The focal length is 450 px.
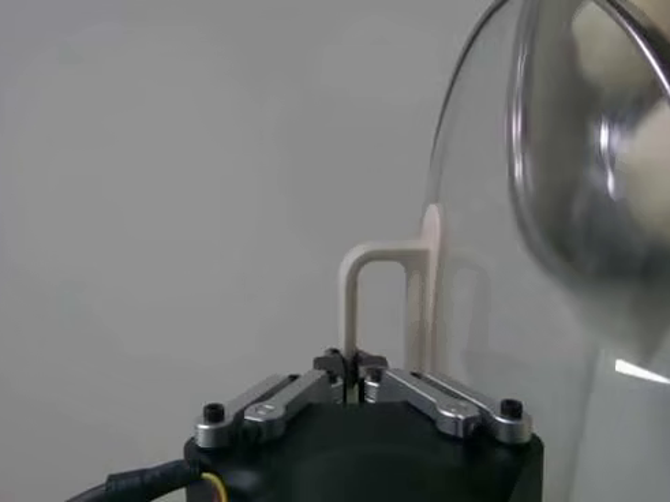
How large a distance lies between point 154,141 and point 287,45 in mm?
202

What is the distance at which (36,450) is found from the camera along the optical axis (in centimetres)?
64.3

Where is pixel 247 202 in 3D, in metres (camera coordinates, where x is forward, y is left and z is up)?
(0.570, 0.111, 0.061)

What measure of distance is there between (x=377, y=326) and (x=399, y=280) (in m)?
0.07

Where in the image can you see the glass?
(648, 205)

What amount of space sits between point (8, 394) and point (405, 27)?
28.82 inches

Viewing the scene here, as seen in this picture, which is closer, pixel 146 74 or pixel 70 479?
pixel 146 74

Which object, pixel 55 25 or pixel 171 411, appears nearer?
pixel 55 25

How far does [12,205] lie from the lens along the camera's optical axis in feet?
1.91

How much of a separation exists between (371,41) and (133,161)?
33.0cm

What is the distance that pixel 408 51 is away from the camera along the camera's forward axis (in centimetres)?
53.3

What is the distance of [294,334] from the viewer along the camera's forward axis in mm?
600

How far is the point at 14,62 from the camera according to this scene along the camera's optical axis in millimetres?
550

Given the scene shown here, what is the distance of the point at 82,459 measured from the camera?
643mm

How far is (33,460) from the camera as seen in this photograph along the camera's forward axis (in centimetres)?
64.6

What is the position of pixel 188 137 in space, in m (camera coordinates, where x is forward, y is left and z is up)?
(0.559, 0.183, 0.142)

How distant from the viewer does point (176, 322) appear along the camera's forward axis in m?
0.60
